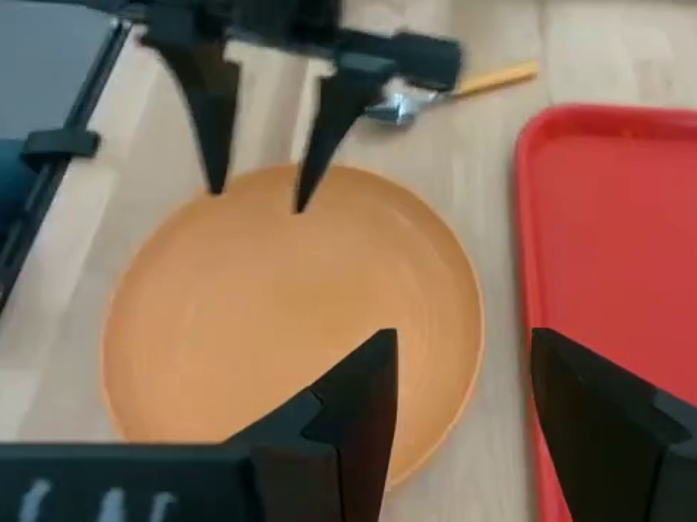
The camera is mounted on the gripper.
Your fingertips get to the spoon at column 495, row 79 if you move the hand 6.3 cm to the right, 6.3 cm up and 38.1 cm forward.
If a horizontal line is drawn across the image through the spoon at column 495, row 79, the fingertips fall below it.
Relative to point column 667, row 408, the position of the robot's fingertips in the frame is higher.
